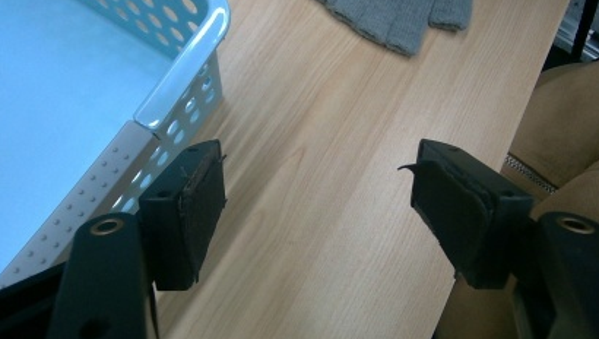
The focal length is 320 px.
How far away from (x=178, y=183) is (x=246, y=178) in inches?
4.73

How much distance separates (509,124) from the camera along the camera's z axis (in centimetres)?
23.0

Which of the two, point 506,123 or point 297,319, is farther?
point 506,123

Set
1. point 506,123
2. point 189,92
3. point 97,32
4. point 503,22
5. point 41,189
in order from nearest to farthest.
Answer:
point 189,92, point 41,189, point 97,32, point 506,123, point 503,22

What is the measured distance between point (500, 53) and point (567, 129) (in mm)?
77

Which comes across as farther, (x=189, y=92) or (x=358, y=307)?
(x=358, y=307)

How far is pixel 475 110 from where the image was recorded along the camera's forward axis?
0.230 metres

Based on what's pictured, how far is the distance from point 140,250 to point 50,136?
17.7 centimetres

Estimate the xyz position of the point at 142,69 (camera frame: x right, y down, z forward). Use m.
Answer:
(-0.103, -0.065, 0.206)

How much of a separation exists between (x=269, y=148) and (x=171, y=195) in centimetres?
13.4

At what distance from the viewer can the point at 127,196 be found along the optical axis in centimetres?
15.8

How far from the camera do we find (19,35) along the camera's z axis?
0.201 meters

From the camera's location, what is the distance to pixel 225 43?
0.218 metres

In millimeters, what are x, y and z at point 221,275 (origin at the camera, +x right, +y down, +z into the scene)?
(-46, 62, 184)

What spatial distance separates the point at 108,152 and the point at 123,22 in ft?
0.436

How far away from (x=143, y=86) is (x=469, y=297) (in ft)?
0.806

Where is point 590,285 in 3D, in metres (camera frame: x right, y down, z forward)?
(0.049, 0.019, 0.053)

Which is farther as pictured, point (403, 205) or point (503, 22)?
point (503, 22)

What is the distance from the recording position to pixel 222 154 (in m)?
0.200

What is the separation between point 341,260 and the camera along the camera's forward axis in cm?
19.4

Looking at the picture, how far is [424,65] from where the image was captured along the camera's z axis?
0.233 meters

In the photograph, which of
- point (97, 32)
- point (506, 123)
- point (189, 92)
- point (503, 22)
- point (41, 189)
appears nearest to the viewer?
point (189, 92)

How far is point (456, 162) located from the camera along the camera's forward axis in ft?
0.287
